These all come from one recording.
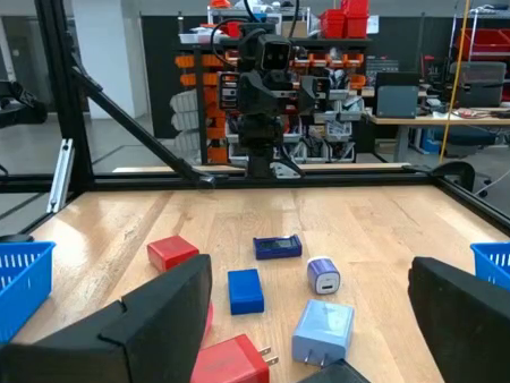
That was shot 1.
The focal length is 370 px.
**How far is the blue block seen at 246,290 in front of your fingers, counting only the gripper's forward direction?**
Around 9.2 inches.

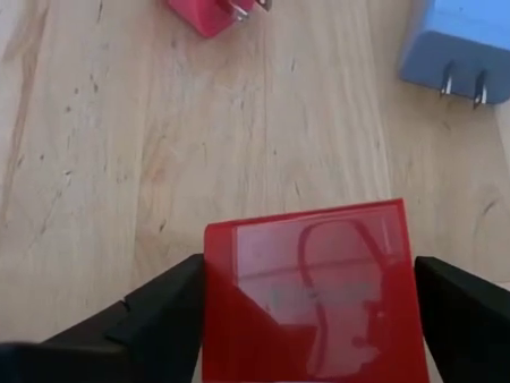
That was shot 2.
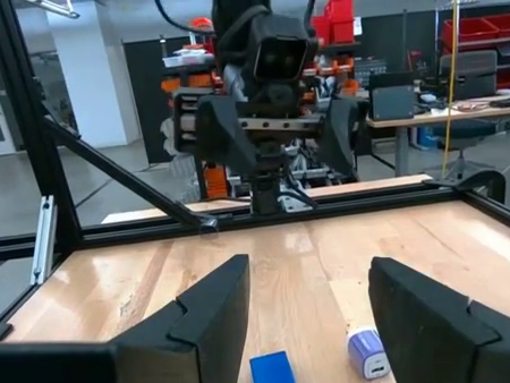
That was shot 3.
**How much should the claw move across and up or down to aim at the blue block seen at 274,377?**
Left 0.4 inches; down 7.7 inches.

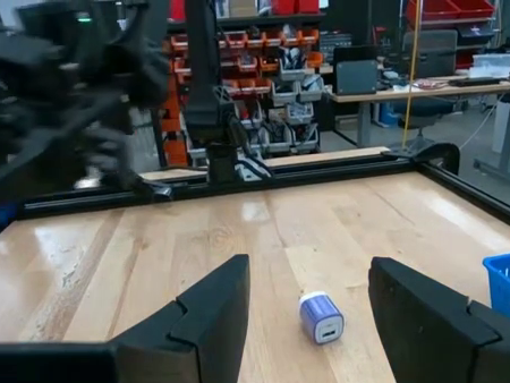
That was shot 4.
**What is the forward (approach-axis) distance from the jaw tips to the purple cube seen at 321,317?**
Around 6.3 inches.

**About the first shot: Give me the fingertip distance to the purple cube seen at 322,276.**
Around 11.5 inches.

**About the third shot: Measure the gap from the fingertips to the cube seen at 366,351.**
Around 9.6 inches.

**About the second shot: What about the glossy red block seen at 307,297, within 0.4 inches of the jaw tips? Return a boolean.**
False

